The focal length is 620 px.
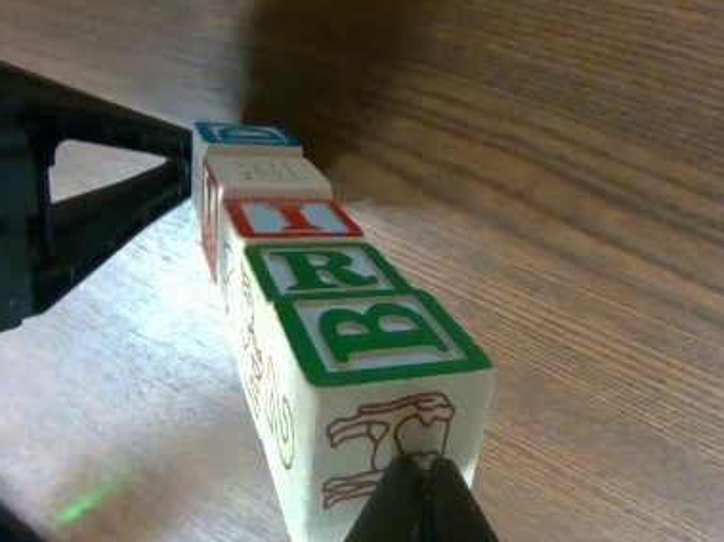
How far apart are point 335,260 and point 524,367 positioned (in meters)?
0.10

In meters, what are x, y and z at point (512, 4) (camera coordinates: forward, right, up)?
(0.165, 0.041, 0.073)

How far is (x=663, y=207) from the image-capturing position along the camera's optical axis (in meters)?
0.16

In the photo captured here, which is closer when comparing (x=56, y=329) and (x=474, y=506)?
(x=474, y=506)

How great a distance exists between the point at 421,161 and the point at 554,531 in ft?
0.43

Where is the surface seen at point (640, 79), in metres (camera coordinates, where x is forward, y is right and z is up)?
(0.153, 0.072, 0.049)

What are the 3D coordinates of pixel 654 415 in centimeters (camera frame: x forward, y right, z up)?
(17.6, 8.6, -4.3)

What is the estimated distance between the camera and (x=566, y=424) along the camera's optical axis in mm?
192

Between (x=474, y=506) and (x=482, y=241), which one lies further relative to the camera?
(x=482, y=241)

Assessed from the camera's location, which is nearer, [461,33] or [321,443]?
[321,443]

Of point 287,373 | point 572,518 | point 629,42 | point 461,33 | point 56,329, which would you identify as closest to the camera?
point 287,373

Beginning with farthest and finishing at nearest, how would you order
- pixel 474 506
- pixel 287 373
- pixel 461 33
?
pixel 461 33, pixel 287 373, pixel 474 506

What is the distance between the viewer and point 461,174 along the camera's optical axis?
187 mm

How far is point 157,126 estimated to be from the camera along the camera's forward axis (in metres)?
0.20

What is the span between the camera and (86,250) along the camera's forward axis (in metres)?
0.20

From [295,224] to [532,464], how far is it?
0.12 metres

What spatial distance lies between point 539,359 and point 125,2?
20.1 cm

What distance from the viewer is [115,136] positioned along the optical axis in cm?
18.7

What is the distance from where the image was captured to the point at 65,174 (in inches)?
11.51

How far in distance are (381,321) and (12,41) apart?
0.26 meters

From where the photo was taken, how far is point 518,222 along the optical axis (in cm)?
18.2

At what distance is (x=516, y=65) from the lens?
0.17 metres

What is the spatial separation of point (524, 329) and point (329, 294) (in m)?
0.10
